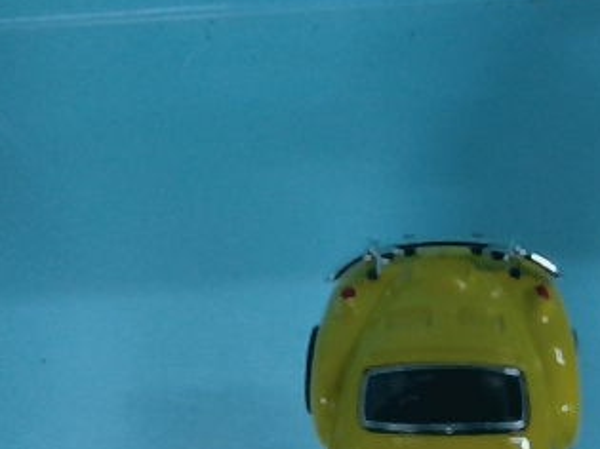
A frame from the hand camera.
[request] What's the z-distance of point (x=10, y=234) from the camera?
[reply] Around 213mm.
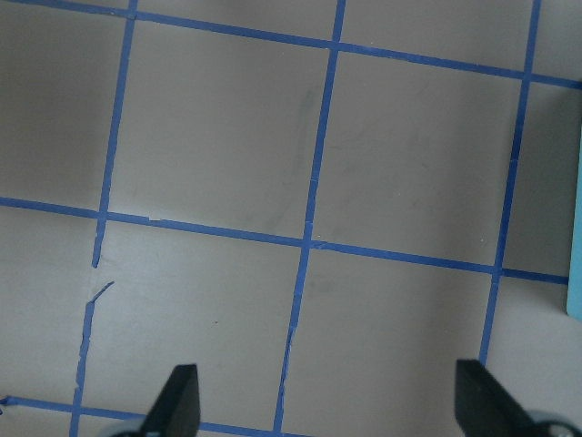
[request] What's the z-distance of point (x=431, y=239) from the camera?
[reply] Around 517mm.
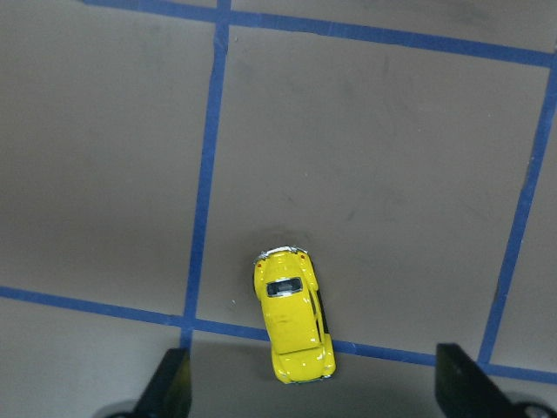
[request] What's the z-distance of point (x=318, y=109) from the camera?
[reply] Around 296mm.
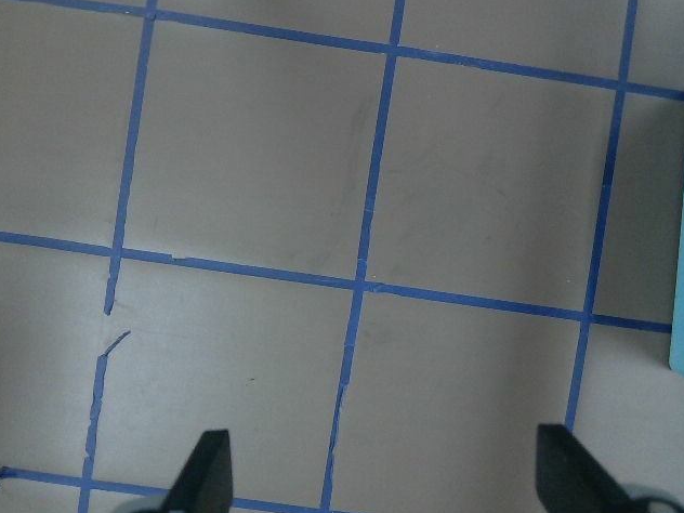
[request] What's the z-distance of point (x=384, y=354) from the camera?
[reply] Around 516mm.
